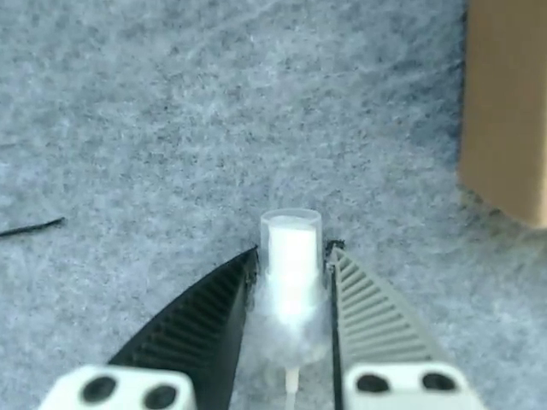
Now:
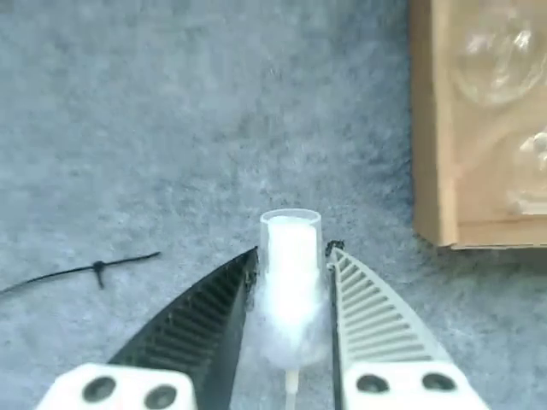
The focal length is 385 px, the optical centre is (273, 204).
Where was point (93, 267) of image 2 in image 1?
out of view
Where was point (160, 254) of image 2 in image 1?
[64, 220]
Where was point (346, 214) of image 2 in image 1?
[351, 154]
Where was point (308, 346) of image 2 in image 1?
moved
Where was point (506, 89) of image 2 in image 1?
out of view
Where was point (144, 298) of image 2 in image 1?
[51, 281]
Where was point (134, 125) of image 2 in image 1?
out of view
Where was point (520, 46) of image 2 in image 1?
out of view
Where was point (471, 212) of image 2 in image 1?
out of view
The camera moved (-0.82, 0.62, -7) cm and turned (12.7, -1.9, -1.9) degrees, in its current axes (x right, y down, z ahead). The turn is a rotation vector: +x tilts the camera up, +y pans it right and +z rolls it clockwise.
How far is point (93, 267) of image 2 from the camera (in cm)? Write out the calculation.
Same point in image 1: out of view, so can't triangulate
Estimated depth ~ 20.1 cm
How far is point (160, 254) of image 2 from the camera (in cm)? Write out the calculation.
Same point in image 1: (64, 220)
Lens distortion: small
Corrected for the turn = (64, 220) rotated by (-12.7, 1.9, 1.9) degrees = (72, 300)
Shift in x = 72 - 160 = -88 px
Pixels from centre = 72 - 273 = -201 px
Depth = (focal length * move right - pixels from centre * move ahead) / shift = (385 * (-0.82) - (-201) * (-7)) / (-88) = (-315.7 - 1407) / (-88) = -1722.7 / (-88) = 19.6 cm
